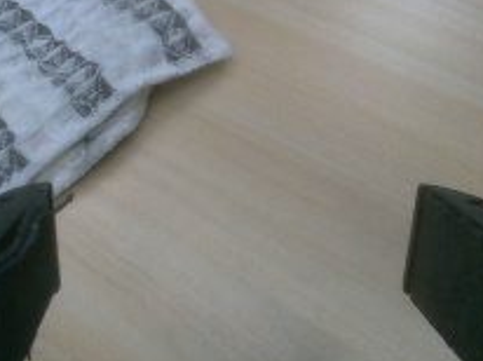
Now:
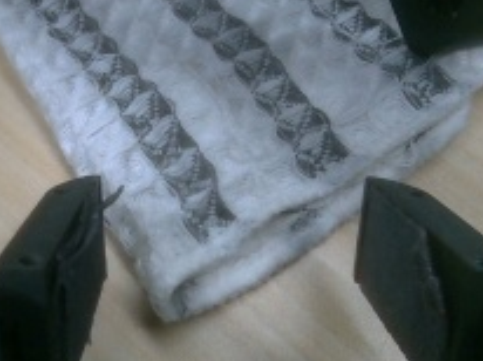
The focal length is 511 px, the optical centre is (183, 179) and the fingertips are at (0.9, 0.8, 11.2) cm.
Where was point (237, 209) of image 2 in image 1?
out of view
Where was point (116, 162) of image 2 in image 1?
out of view
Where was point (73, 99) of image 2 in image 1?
out of view
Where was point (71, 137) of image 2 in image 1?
out of view
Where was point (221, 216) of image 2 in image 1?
out of view
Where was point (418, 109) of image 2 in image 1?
[85, 117]
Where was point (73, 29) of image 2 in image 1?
out of view
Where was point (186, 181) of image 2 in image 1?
out of view
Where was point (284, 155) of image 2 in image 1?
out of view
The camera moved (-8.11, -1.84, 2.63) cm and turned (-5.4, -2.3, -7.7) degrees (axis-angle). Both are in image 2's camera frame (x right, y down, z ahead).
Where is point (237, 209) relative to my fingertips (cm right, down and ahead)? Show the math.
In image 1: out of view, so can't triangulate
Depth by eye ≈ 12.2 cm
Right of the camera = (x - centre x) · depth / focal length = (237 - 183) · 12.2 / 511 = 1.3 cm
Down from the camera = (y - centre y) · depth / focal length = (209 - 179) · 12.2 / 511 = 0.7 cm
From the fingertips = (right, down, depth) - fingertips = (1.3, 0.7, 12.2) - (0.9, 0.8, 11.2) = (0.4, -0.1, 1.0) cm
Between the fingers? maybe
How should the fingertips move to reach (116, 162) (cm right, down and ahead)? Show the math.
In image 1: out of view, so can't triangulate
Depth by eye ≈ 12.8 cm
Right of the camera = (x - centre x) · depth / focal length = (116 - 183) · 12.8 / 511 = -1.7 cm
Down from the camera = (y - centre y) · depth / focal length = (162 - 179) · 12.8 / 511 = -0.4 cm
From the fingertips = (right, down, depth) - fingertips = (-1.7, -0.4, 12.8) - (0.9, 0.8, 11.2) = (-2.6, -1.2, 1.6) cm
Between the fingers? no
